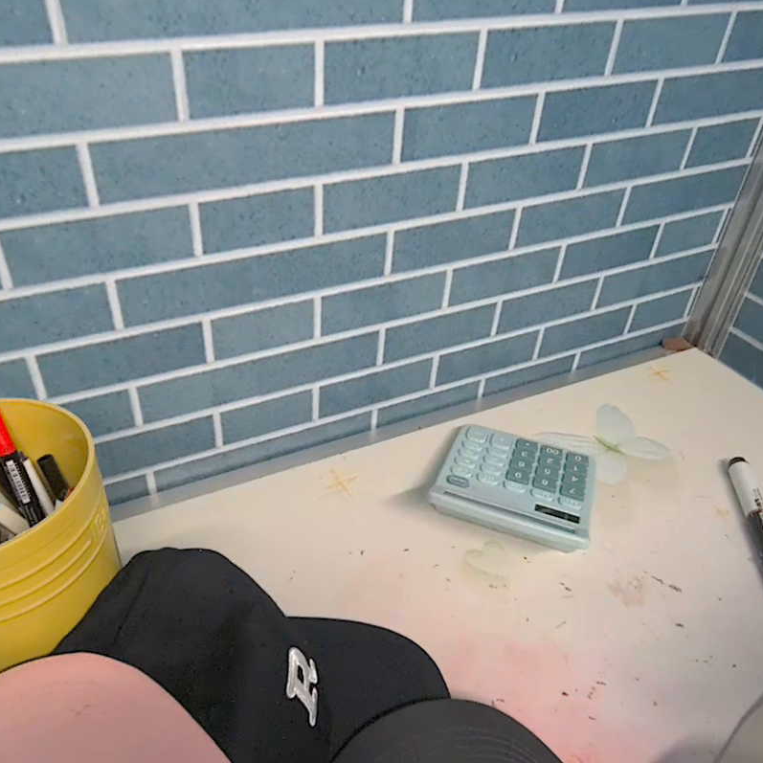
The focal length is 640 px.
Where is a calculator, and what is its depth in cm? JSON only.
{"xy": [515, 483], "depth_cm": 51.5}
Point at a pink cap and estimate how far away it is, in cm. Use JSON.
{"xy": [68, 747], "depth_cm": 27.8}
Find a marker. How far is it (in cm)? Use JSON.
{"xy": [745, 483], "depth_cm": 54.3}
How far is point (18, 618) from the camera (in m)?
0.31
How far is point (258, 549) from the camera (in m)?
0.48
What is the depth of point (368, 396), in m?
0.61
